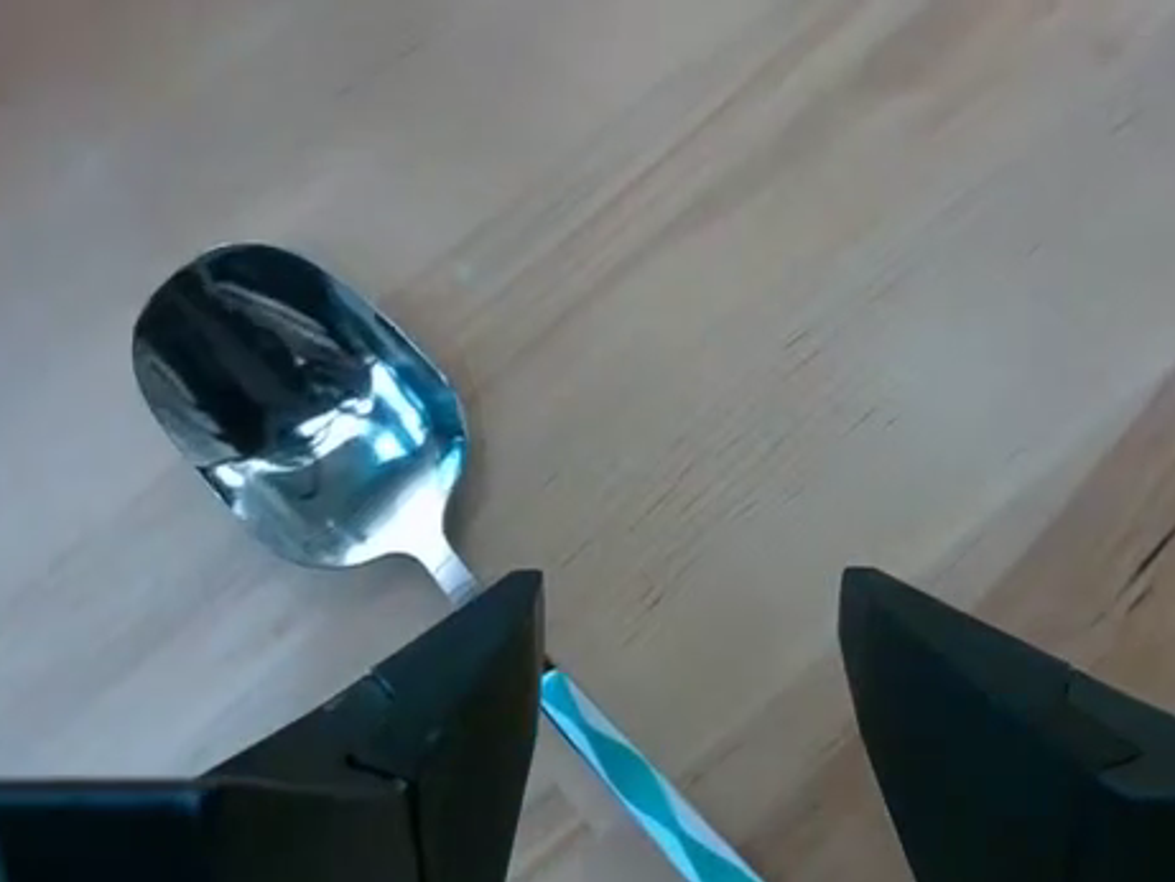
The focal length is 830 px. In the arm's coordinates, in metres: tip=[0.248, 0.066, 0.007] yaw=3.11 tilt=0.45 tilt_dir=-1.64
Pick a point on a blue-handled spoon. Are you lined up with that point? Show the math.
Blue-handled spoon: at (302, 439)
Where the gripper would land: (689, 602)
Offset right in the picture ≈ -0.056 m
Offset up in the picture ≈ 0.023 m
Picture right, in the arm's axes = (cos(yaw), sin(yaw)) = (cos(3.11), sin(3.11)) = (-1.000, 0.032)
Picture up, in the arm's axes = (-sin(yaw), cos(yaw)) = (-0.032, -1.000)
Move = offset right × picture right + offset up × picture up = -0.056 × (-1.000, 0.032) + 0.023 × (-0.032, -1.000) = (0.055, -0.025) m
Goal = tip + move = (0.248, 0.066) + (0.055, -0.025) = (0.303, 0.041) m
Distance to move = √(0.055² + (-0.025)²) = 0.060 m
Lined up (within 0.02 m)? 0.060 ≥ 0.02, so no
